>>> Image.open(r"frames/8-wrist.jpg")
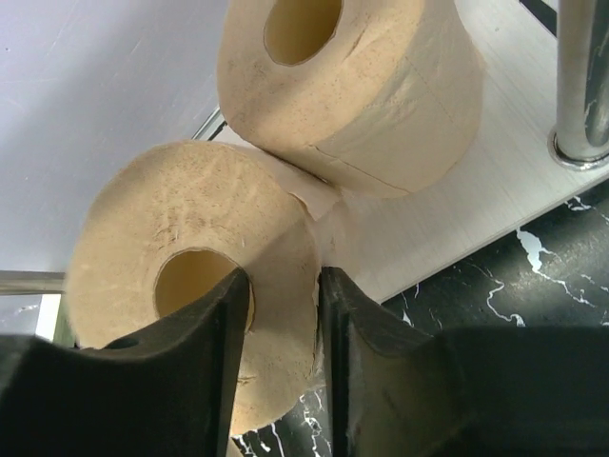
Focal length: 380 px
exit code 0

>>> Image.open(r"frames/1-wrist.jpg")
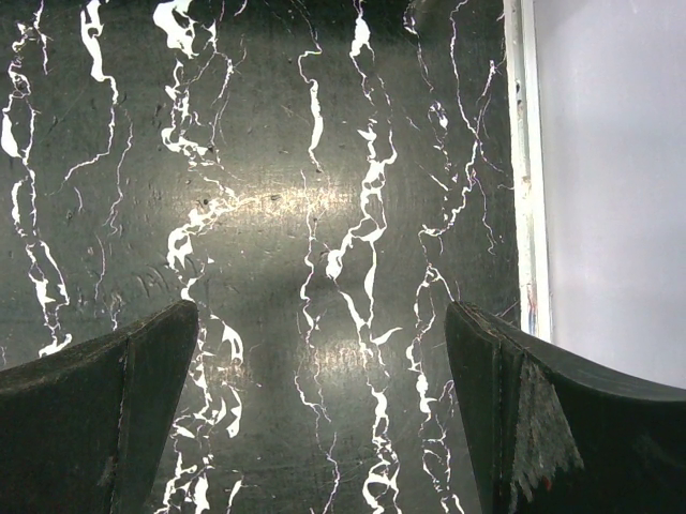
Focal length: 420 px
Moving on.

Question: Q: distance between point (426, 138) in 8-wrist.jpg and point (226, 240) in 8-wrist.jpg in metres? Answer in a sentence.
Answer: As the crow flies, point (426, 138) in 8-wrist.jpg to point (226, 240) in 8-wrist.jpg is 0.109 m.

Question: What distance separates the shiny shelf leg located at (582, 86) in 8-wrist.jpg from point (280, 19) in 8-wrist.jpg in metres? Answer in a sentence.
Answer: The distance of the shiny shelf leg located at (582, 86) in 8-wrist.jpg from point (280, 19) in 8-wrist.jpg is about 0.123 m.

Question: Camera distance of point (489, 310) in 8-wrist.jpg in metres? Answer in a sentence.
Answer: Point (489, 310) in 8-wrist.jpg appears at a camera distance of 0.258 m.

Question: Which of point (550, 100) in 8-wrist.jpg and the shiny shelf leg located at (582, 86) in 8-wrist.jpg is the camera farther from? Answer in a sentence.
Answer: Between point (550, 100) in 8-wrist.jpg and the shiny shelf leg located at (582, 86) in 8-wrist.jpg, the object deeper in the scene is point (550, 100) in 8-wrist.jpg.

